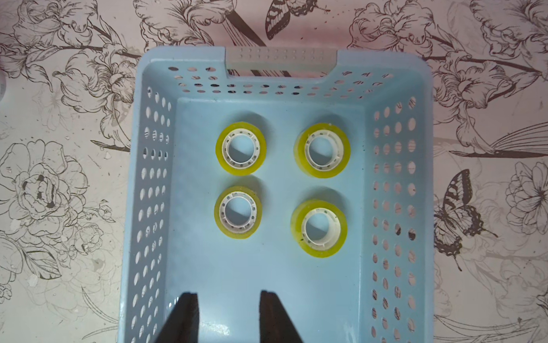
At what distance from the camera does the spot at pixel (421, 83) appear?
~0.206 meters.
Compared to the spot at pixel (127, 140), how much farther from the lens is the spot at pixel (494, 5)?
~0.045 meters.
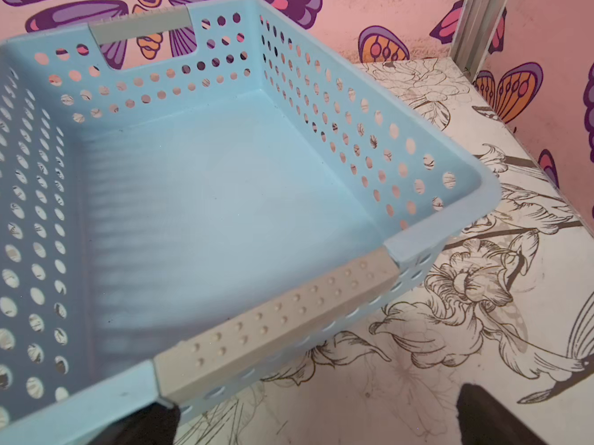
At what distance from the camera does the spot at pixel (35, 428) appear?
~0.077 meters.
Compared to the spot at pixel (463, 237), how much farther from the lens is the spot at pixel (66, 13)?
~0.167 meters.
